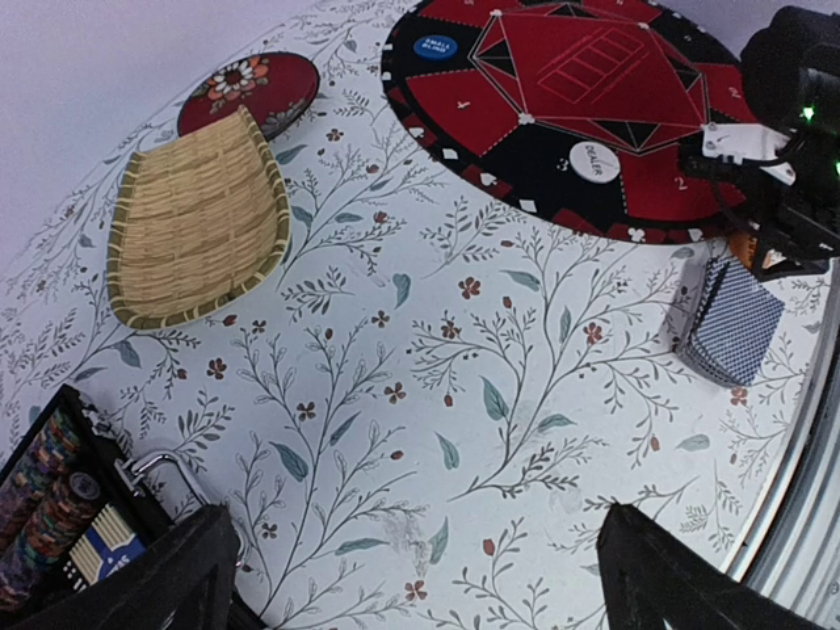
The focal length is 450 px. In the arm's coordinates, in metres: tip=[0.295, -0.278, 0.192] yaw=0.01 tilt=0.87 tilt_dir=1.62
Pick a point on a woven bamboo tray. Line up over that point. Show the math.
Woven bamboo tray: pixel (200, 229)
Spot straight below the gripper: (430, 511)
Error right in the picture ≈ -0.195 m
Error up in the picture ≈ 0.215 m
Picture right, in the arm's axes = (cos(yaw), sin(yaw)) = (cos(0.01), sin(0.01)) = (1.000, 0.010)
Picture up, in the arm's axes = (-sin(yaw), cos(yaw)) = (-0.010, 1.000)
Move = error right × picture right + error up × picture up = -0.195 × (1.000, 0.010) + 0.215 × (-0.010, 1.000) = (-0.197, 0.213) m
Target = tip + move = (0.295, -0.278) + (-0.197, 0.213) = (0.098, -0.065) m
Distance to move = √((-0.197)² + 0.213²) = 0.290 m
Lined up before moving (within 0.02 m)? 0.290 ≥ 0.02, so no
